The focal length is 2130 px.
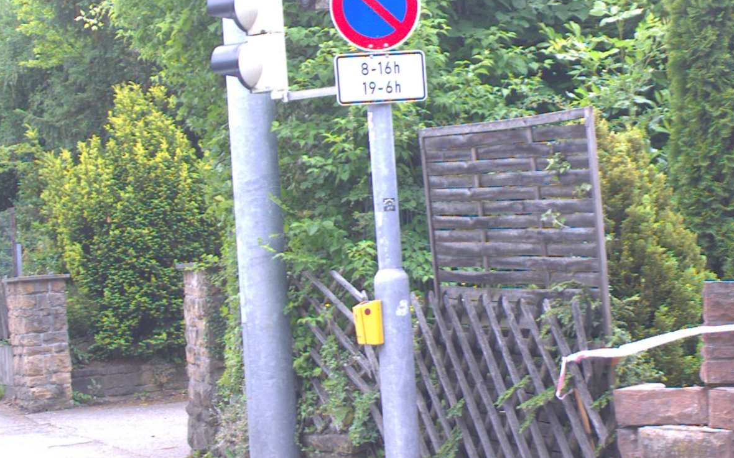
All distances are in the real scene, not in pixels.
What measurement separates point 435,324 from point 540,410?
119 centimetres

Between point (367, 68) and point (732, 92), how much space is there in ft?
5.66

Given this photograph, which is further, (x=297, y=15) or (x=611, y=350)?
(x=297, y=15)

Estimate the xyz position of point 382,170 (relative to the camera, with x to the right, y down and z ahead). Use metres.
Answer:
(0.08, -0.31, 11.22)

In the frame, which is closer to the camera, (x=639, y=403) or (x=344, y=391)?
(x=639, y=403)

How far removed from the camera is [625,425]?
28.1 ft

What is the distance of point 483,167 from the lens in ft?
31.8

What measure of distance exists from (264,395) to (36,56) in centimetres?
1490

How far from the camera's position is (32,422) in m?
19.3

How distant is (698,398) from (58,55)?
16.7 metres

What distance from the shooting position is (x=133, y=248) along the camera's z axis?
2066 centimetres

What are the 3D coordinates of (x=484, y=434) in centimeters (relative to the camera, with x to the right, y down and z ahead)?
(54, 94, 974)

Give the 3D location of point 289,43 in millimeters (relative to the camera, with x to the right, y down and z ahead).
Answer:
(-366, -870, 10040)

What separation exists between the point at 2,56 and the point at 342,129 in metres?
15.6

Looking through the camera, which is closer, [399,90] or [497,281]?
[399,90]

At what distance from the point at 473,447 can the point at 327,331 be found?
1946mm

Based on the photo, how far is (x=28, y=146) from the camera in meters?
26.1

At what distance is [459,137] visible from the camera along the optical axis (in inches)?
443

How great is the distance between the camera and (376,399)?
35.7 ft

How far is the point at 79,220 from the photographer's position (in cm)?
2117

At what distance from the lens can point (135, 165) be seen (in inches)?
830

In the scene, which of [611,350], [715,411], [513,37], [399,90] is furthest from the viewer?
[513,37]

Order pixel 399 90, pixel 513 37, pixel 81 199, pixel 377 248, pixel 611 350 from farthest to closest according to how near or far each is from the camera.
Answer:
pixel 81 199 → pixel 513 37 → pixel 377 248 → pixel 399 90 → pixel 611 350
